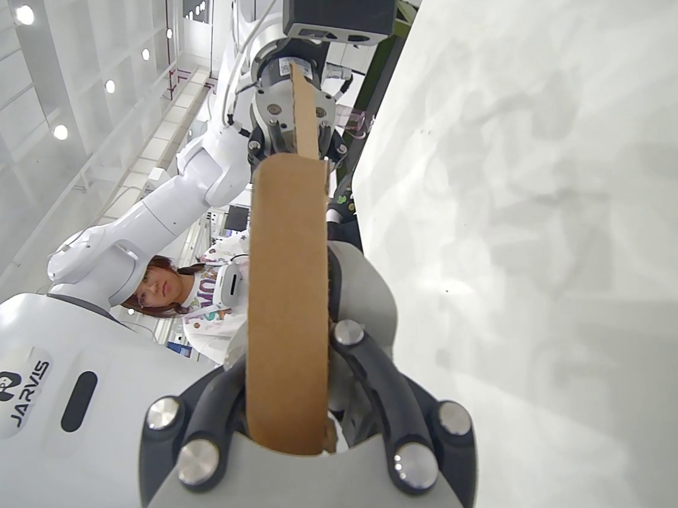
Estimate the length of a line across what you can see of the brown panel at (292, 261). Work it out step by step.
True size ≈ 2.1 cm
Opposite edges: (250, 261), (326, 261)
Apparent size = 326 − 250 = 76 px
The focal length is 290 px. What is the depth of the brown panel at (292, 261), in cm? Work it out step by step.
Distance = focal length × true size / apparent size = 290 × 2.1 / 76 = 8.0 cm
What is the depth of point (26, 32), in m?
3.230
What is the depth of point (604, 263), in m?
0.169
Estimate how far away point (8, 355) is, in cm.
30.9
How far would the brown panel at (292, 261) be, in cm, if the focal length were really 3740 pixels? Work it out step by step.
Distance = focal length × true size / apparent size = 3740 × 2.1 / 76 = 103.3 cm
